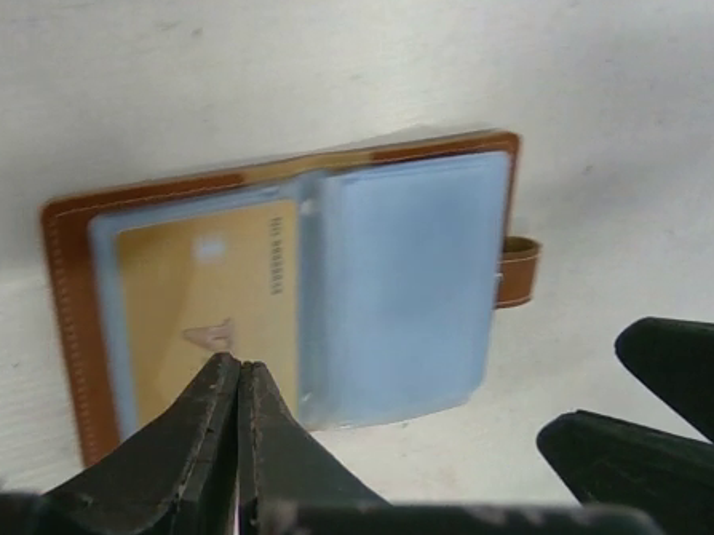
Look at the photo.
The spot at pixel (189, 154) — depth? (Unit: centimeters) Format: JSON
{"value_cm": 19.3}
Checking: how far is the spot at pixel (245, 237) from my camera right now? (Unit: centimeters) Format: JSON
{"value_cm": 20.1}
Is distance camera to the spot at pixel (277, 438) smaller than 6.2 centimeters? Format: JSON
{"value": false}
